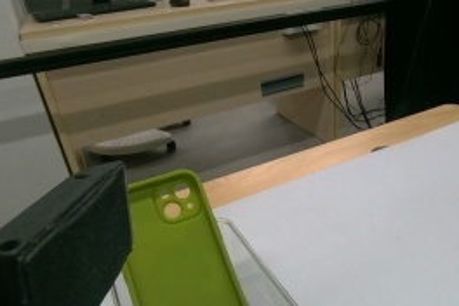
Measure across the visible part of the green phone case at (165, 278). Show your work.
True size ≈ 7.4 cm
Opposite edges: (131, 290), (228, 259)
Apparent size = √((228 − 131)² + (290 − 259)²) = 102 px
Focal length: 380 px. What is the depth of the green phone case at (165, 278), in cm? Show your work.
Distance = focal length × true size ÷ apparent size = 380 × 7.4 ÷ 102 = 27.6 cm
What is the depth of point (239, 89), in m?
1.599
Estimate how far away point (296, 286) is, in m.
0.340
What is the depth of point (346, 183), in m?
0.483
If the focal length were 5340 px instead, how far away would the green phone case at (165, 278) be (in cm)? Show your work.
Distance = focal length × true size ÷ apparent size = 5340 × 7.4 ÷ 102 = 387.4 cm
